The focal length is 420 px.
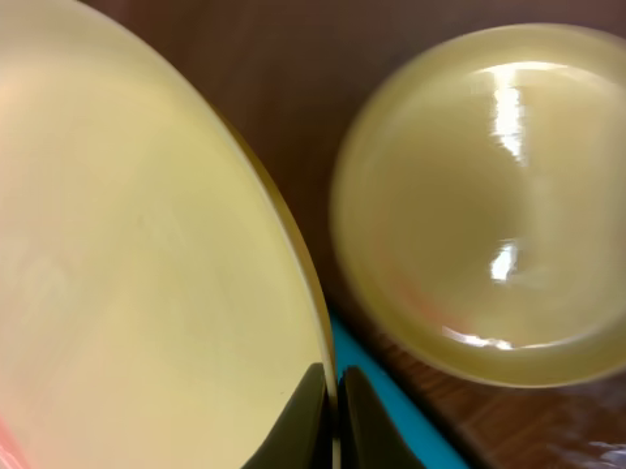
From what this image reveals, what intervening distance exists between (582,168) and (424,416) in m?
0.18

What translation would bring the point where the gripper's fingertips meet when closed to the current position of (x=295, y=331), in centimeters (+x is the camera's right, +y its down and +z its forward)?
(-0.9, -1.1, 0.7)

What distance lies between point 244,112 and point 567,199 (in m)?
0.22

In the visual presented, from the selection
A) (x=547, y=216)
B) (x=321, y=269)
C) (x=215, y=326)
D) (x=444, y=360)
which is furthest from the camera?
(x=321, y=269)

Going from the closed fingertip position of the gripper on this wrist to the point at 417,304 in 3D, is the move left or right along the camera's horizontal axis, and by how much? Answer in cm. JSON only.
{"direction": "right", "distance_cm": 5.9}

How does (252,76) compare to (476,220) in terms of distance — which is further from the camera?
(252,76)

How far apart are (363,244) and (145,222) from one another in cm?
17.3

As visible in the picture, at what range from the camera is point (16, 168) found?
12.0 cm

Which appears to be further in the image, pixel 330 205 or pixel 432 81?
pixel 330 205

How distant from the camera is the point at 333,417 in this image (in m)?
0.08

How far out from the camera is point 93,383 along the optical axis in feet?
0.43

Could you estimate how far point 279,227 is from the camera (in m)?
0.10

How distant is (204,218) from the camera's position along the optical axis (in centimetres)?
10.2

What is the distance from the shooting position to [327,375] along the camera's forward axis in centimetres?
9.5

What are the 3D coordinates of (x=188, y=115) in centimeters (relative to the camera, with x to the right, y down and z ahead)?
(-2.8, -2.7, 9.5)

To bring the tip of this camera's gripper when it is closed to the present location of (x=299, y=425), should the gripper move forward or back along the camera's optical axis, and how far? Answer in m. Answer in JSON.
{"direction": "back", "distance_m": 0.029}

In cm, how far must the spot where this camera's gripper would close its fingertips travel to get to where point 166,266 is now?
5.2

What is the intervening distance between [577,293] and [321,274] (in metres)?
0.16

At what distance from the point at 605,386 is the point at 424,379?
100 millimetres

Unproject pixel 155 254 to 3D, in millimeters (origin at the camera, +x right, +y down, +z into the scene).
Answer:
(-40, 5, 111)

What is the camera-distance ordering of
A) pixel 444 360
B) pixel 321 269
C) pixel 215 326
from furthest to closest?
pixel 321 269 > pixel 444 360 > pixel 215 326

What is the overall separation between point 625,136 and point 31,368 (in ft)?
0.87

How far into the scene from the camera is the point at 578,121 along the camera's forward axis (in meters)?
0.21

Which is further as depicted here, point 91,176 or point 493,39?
point 493,39

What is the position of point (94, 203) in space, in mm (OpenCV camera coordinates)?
(-57, -8, 114)

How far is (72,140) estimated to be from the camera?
110mm

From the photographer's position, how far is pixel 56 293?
128mm
